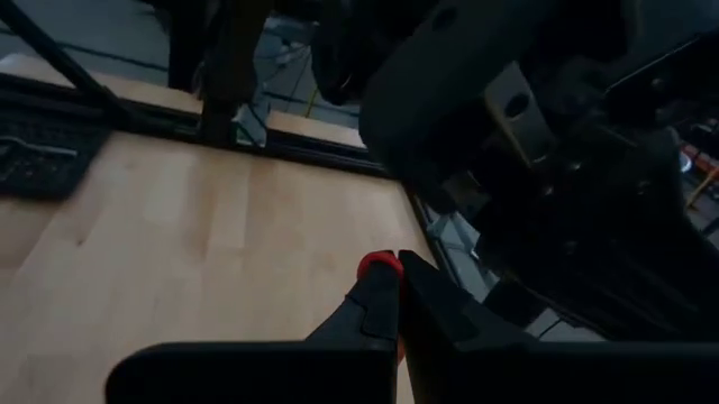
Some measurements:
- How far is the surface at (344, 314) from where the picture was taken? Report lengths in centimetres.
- 6.6 centimetres
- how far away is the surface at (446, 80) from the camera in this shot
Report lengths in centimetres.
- 7.5 centimetres
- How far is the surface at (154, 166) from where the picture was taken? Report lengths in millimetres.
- 546 millimetres
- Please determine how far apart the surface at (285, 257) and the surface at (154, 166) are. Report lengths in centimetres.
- 25.1 centimetres
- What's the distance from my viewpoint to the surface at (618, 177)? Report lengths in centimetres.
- 10.7 centimetres
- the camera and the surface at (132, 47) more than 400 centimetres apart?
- No
